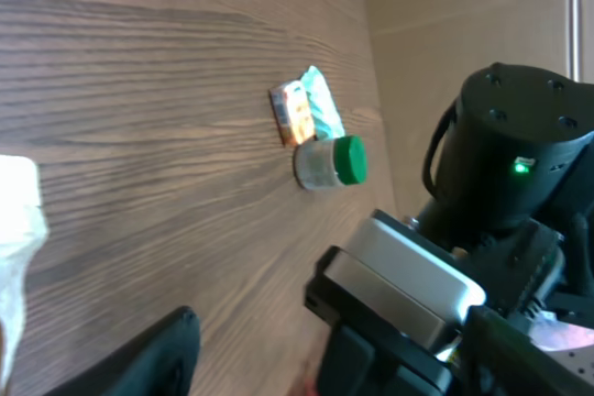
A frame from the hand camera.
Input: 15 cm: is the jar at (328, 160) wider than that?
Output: No
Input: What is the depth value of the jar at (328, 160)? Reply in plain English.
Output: The estimated depth of the jar at (328, 160) from the camera is 46.2 cm.
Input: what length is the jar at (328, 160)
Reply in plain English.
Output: Based on the photo, the length of the jar at (328, 160) is estimated at 9.6 cm.
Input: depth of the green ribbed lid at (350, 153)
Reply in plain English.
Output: Looking through the camera, the green ribbed lid at (350, 153) is about 45.3 cm away.
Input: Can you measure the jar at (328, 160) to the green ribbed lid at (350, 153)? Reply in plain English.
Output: The distance separating the jar at (328, 160) and the green ribbed lid at (350, 153) is roughly 3.0 cm.
